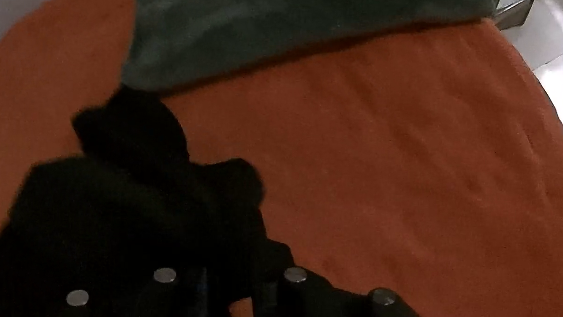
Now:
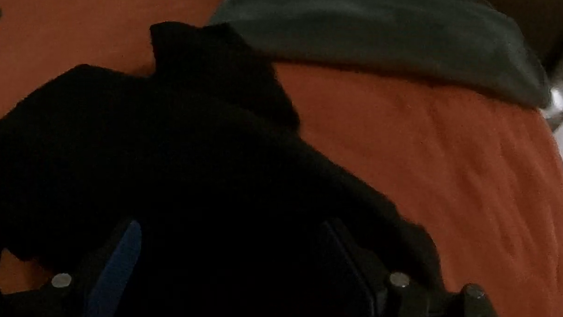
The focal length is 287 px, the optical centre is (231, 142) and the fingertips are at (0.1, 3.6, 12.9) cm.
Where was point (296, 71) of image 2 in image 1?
[204, 94]
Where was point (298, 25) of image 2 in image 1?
[192, 51]
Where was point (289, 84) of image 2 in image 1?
[198, 112]
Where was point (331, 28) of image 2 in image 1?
[221, 41]
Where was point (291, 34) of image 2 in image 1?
[187, 63]
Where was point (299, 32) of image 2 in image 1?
[194, 58]
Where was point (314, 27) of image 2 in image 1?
[206, 47]
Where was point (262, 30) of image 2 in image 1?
[162, 70]
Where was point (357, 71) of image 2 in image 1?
[265, 68]
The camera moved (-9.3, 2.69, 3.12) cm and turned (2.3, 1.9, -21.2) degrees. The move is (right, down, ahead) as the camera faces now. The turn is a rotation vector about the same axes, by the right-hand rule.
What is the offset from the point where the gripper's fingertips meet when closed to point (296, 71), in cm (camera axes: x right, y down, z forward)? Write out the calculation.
Same point in image 1: (204, 94)
Lens distortion: small
Corrected for the turn = (204, 94) rotated by (-2.3, -1.9, 21.2) degrees = (212, 97)
Disparity in x = 212 - 296 = -84 px
Pixels from centre = 212 - 231 = -19 px
Depth = (focal length * move right - pixels from centre * move ahead) / disparity = (287 * (-9.3) - (-19) * 3.12) / (-84) = (-2669.1 - (-59.28)) / (-84) = -2609.82 / (-84) = 31.1 cm
Right of the camera: about 7.4 cm
Down from the camera: about -8.0 cm
Offset = (right, down, depth) - fingertips = (7.4, -8.0, 31.1) - (0.1, 3.6, 12.9) = (7.3, -11.6, 18.2) cm
Is that point where the fingertips would close? no
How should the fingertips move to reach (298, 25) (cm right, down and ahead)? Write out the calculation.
Same point in image 1: (192, 51)
Lens distortion: too large to triangulate
Estimated depth: about 30.4 cm
Right of the camera: about 7.8 cm
Down from the camera: about -13.4 cm
Offset = (right, down, depth) - fingertips = (7.8, -13.4, 30.4) - (0.1, 3.6, 12.9) = (7.7, -17.0, 17.5) cm
Is that point where the fingertips would close? no
